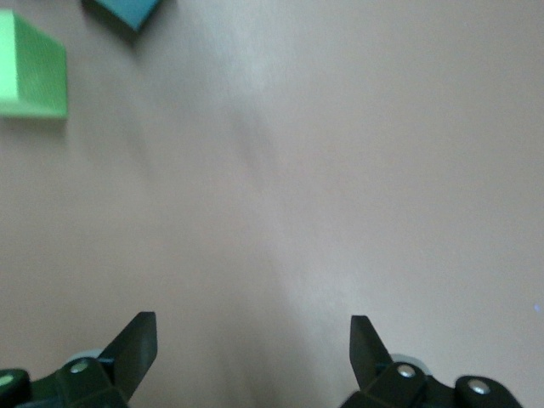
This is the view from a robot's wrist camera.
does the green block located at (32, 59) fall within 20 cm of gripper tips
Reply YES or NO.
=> NO.
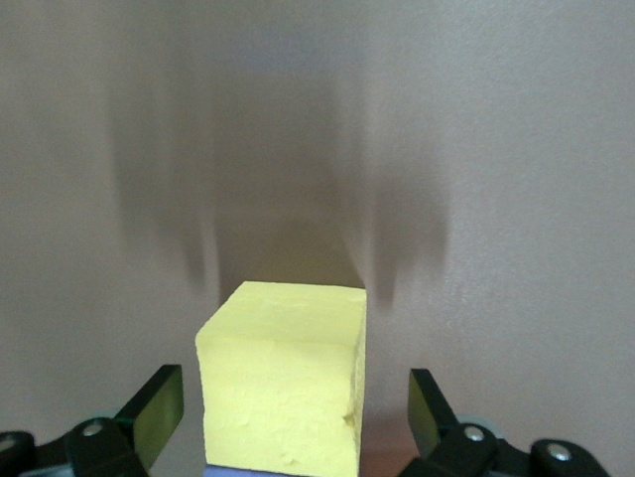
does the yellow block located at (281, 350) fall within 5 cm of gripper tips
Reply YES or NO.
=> YES.
